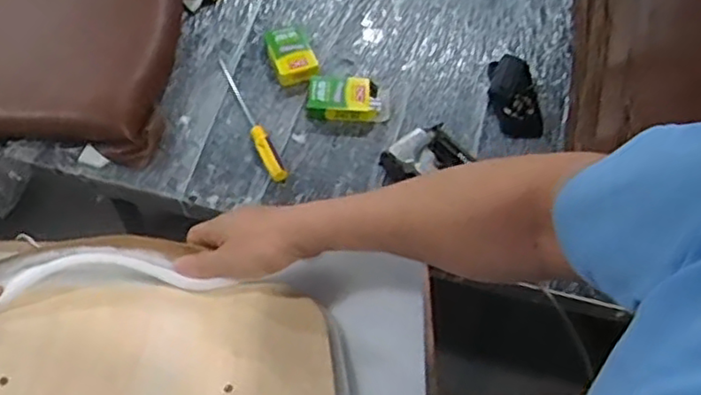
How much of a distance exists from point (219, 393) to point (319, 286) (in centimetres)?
13.9

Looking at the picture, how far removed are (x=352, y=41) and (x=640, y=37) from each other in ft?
1.711

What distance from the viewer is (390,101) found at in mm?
1224

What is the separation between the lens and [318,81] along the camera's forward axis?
1.209m

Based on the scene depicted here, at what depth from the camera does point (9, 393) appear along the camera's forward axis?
56.7 cm

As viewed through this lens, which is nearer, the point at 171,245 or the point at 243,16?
the point at 171,245

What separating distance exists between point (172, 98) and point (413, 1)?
52.8 centimetres

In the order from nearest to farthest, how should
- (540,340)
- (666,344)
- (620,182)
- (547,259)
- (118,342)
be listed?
(666,344) → (620,182) → (547,259) → (118,342) → (540,340)

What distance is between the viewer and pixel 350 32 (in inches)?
51.82

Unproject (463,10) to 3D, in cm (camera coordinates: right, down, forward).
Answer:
(23.0, -38.2, 136.0)

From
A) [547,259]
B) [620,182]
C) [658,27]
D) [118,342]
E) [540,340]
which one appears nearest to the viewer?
[620,182]

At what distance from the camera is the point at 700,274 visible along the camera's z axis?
0.283 m

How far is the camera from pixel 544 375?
5.279 ft

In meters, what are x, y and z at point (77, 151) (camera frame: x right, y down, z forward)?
(-0.470, -0.080, 1.148)

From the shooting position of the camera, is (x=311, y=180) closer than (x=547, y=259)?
No

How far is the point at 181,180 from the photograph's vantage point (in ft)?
3.699

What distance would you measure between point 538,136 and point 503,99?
9.7 centimetres

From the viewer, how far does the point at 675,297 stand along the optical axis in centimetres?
29.4

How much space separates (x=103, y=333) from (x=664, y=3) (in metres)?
0.929

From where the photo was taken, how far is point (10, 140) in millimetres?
1135

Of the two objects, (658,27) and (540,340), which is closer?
(658,27)

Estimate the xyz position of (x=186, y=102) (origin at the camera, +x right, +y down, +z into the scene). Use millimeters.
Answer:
(-297, -172, 1209)

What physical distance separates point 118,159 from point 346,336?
0.666m
